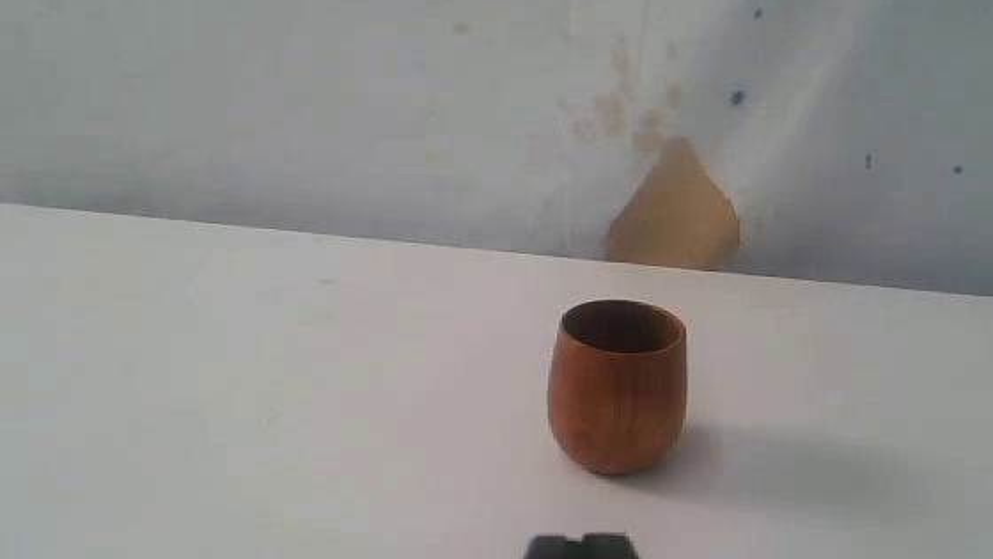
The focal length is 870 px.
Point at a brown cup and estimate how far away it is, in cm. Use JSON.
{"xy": [616, 382], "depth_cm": 42.2}
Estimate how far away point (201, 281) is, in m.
0.655
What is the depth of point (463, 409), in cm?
51.3
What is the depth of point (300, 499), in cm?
42.8
